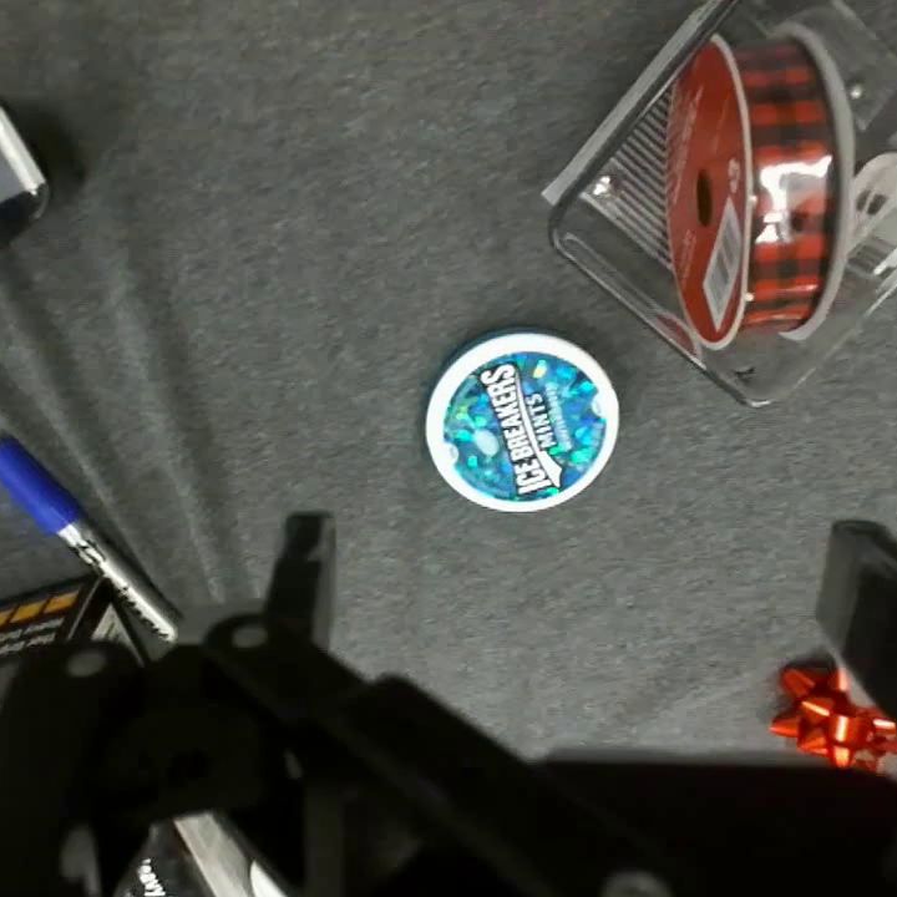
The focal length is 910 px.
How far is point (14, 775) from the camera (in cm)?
8.9
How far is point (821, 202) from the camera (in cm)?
25.5
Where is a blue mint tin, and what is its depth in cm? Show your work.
Pixel: (525, 400)
Endpoints: (426, 421), (617, 421)
Span in the image = 617 - 426 = 191 px
True span ≈ 7.8 cm
Depth = focal length * true span / span in the image = 910 * 7.8 / 191 = 37.2 cm
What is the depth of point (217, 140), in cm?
34.8
